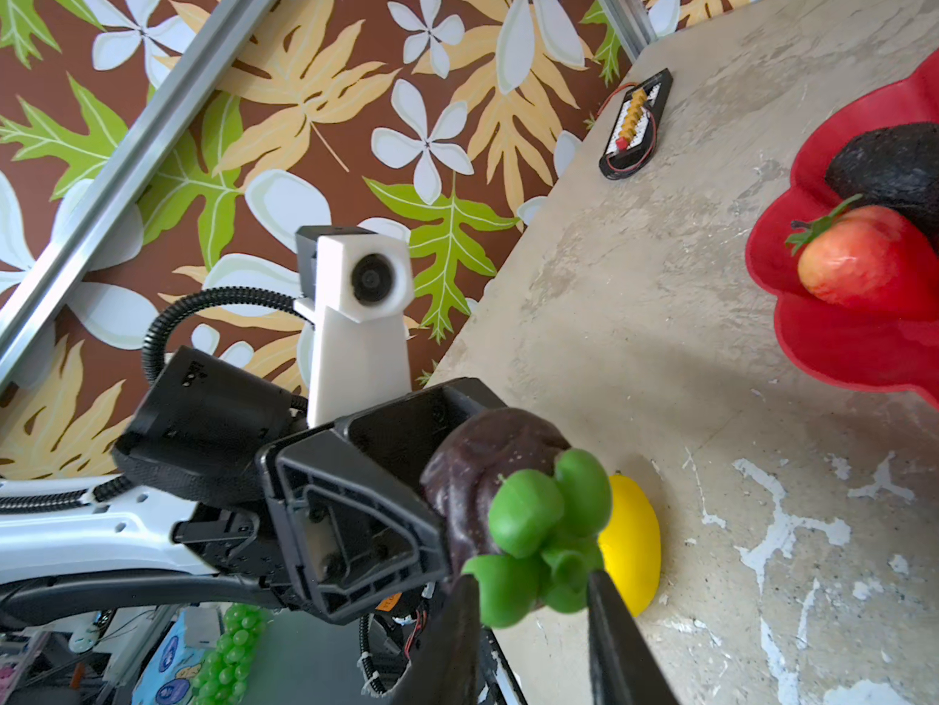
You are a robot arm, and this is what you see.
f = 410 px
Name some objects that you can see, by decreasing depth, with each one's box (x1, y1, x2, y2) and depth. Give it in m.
black electronic device: [599, 69, 673, 180], 0.526 m
yellow toy lemon: [598, 474, 661, 617], 0.253 m
green toy grapes: [462, 449, 612, 627], 0.107 m

